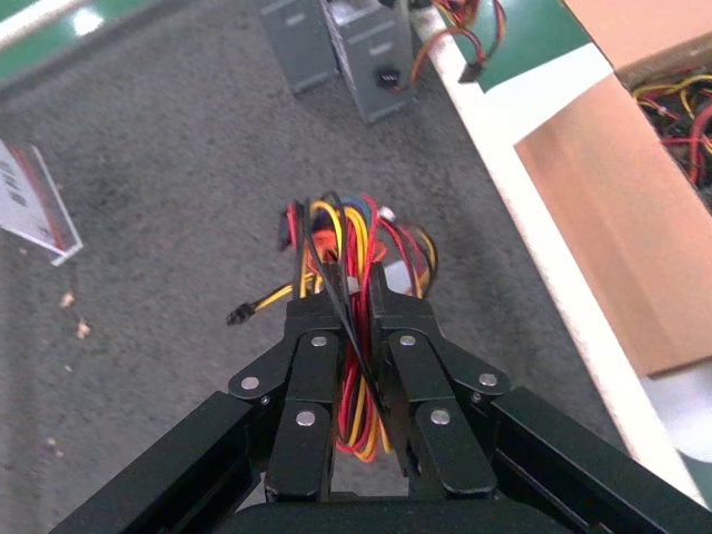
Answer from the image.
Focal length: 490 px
Q1. Give an estimate of the distance between the surface at column 683, row 306 and the surface at column 617, row 223.
a) 1.8 in
b) 3.5 in
A1. b

Q2. Distance of the surface at column 426, row 89 relative to the surface at column 37, row 280?
a) 11.8 in
b) 22.2 in
A2. b

Q3. what is distance of the surface at column 238, row 318 to the camera
a) 21.3 in
b) 36.9 in
c) 63.9 in
d) 110.7 in
A3. a

Q4. depth from camera for the surface at column 117, row 260
a) 23.8 in
b) 11.9 in
c) 16.8 in
A4. a

Q5. Distance of the surface at column 617, row 223 from the lens?
a) 9.2 in
b) 18.0 in
A5. b

Q6. Can you tell me which is farther away, the surface at column 96, row 256 or the surface at column 683, row 306?
a) the surface at column 96, row 256
b) the surface at column 683, row 306
A6. a

Q7. What's the length of the vector from the surface at column 117, row 260 to the surface at column 96, row 256?
a) 2.0 in
b) 1.4 in
A7. b

Q8. Could you check if the surface at column 37, row 280 is closer to the camera than 30 in?
a) Yes
b) No
A8. a

